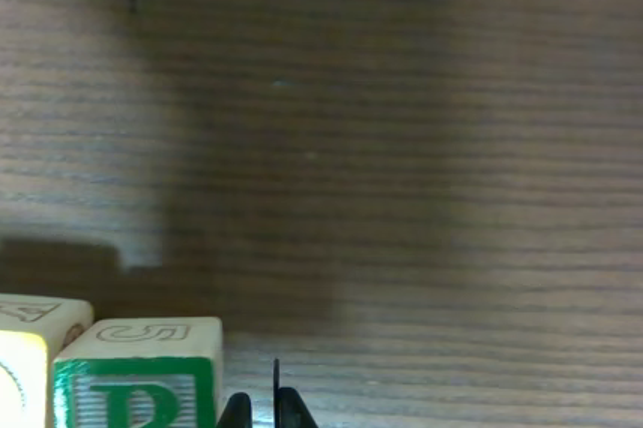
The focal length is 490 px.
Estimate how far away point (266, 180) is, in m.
0.116
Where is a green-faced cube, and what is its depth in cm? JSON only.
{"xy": [140, 367], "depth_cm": 8.9}
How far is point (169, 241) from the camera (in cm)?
11.6
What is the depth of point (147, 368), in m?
0.089
